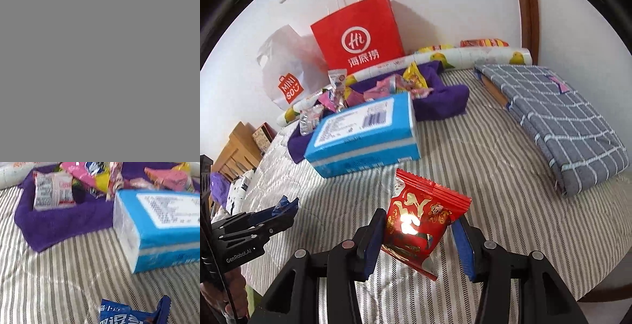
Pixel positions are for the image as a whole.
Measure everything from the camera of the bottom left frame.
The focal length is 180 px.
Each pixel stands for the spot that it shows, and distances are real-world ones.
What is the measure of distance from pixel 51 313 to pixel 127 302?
7.8 cm

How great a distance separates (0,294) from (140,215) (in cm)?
17.6

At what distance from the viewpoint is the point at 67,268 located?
0.198 metres

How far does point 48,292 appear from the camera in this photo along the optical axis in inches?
6.88

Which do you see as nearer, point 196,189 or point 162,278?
point 162,278

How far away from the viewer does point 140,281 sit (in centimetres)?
18.4

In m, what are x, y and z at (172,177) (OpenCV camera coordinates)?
(0.110, -0.113, 0.255)

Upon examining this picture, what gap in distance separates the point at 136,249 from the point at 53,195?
0.499 feet

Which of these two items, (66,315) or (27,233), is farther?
(27,233)

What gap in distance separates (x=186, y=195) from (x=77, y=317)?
0.205m

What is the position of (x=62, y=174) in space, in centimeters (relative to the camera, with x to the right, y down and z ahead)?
(-6.4, -11.4, 26.9)

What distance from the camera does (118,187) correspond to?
25.5 cm

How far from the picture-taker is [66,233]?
22.9 centimetres

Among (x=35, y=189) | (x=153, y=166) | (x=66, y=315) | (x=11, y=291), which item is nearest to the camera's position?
(x=66, y=315)

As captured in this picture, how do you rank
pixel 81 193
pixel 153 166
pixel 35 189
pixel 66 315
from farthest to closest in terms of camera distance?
pixel 153 166, pixel 81 193, pixel 35 189, pixel 66 315

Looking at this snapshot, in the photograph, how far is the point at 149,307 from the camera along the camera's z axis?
16.1cm

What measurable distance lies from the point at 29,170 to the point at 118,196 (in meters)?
0.255

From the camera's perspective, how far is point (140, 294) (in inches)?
6.75

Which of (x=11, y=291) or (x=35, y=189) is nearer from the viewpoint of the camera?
(x=11, y=291)

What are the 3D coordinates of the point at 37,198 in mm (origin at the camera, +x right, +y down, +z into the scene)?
(-93, -69, 243)

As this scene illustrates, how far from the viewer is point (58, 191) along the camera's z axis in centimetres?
25.0

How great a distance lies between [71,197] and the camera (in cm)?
26.0

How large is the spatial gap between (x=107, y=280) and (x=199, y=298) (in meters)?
0.107
